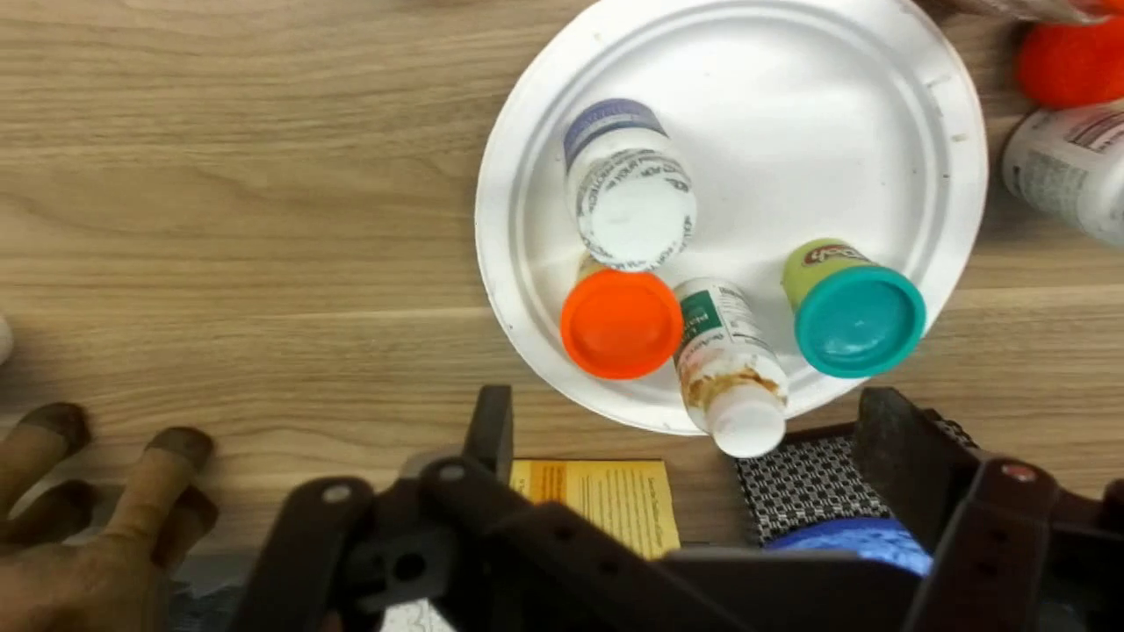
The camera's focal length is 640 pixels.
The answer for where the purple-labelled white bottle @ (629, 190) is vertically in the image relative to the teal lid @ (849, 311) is up.
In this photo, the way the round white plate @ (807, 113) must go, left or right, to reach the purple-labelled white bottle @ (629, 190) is left.
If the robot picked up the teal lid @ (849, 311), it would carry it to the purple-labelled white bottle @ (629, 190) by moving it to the left in the frame.
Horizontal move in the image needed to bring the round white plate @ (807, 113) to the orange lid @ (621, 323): left.
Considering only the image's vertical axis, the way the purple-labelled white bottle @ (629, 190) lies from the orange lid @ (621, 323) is up.
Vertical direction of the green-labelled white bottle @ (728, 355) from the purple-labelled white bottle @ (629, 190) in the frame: down
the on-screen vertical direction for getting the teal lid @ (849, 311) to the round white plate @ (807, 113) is up
